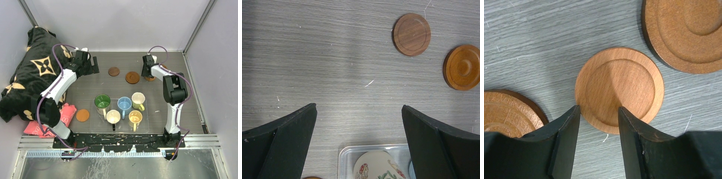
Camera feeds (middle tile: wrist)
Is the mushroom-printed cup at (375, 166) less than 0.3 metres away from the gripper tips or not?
yep
